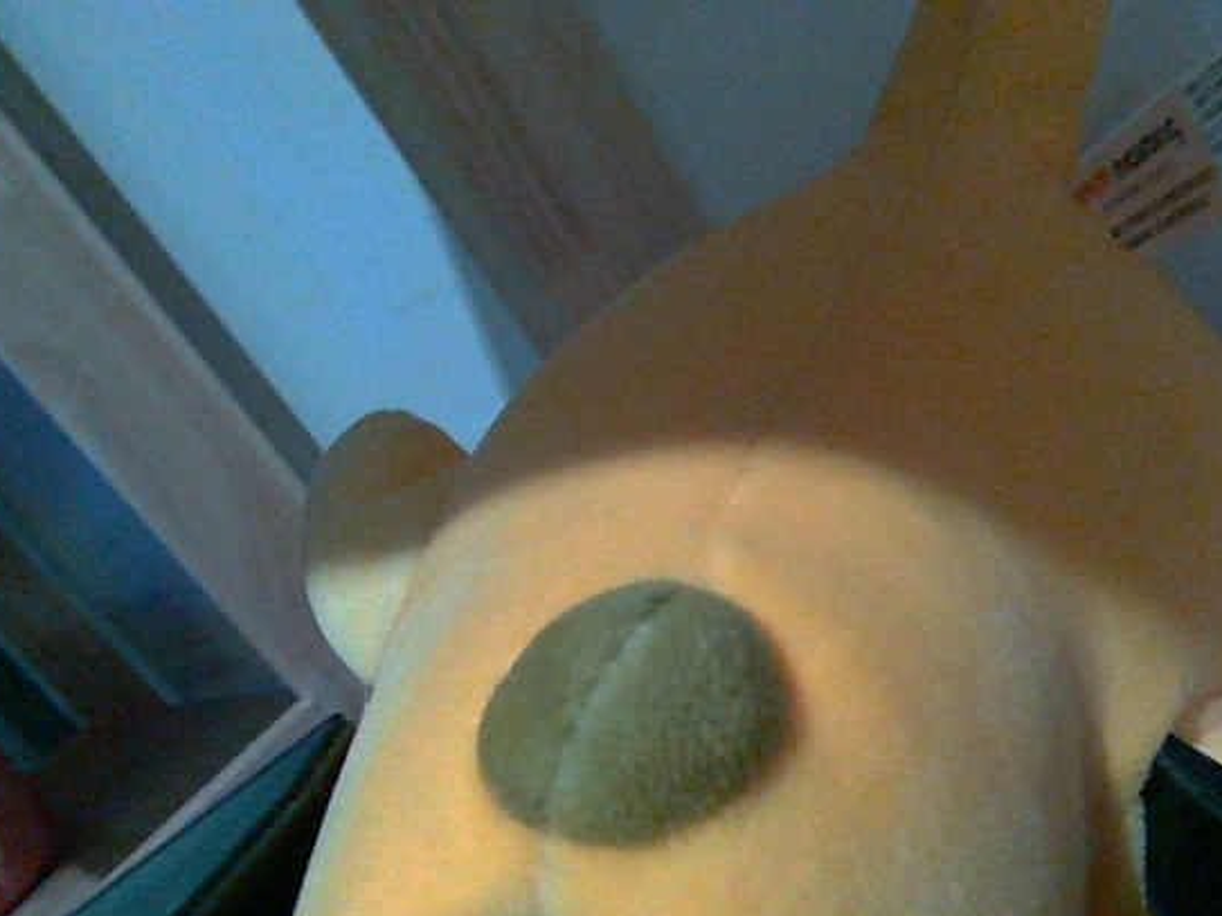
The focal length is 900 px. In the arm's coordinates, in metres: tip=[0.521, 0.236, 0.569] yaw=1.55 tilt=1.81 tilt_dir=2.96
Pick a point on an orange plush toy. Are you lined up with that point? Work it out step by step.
Orange plush toy: pixel (878, 563)
Spot straight below the gripper: (723, 750)
Offset right in the picture ≈ 0.023 m
Offset up in the picture ≈ -0.022 m (measured in the arm's xy plane; from this camera angle, the point appears above the landing spot)
Picture right, in the arm's axes = (cos(yaw), sin(yaw)) = (cos(1.55), sin(1.55)) = (0.021, 1.000)
Picture up, in the arm's axes = (-sin(yaw), cos(yaw)) = (-1.000, 0.021)
Move = offset right * picture right + offset up * picture up = 0.023 * (0.021, 1.000) + (-0.022) * (-1.000, 0.021) = (0.022, 0.023) m
Goal = tip + move = (0.521, 0.236) + (0.022, 0.023) = (0.543, 0.259) m
Distance to move = sqrt(0.022^2 + 0.023^2) = 0.032 m
Lined up (within 0.02 m)? 0.032 >= 0.02, so no
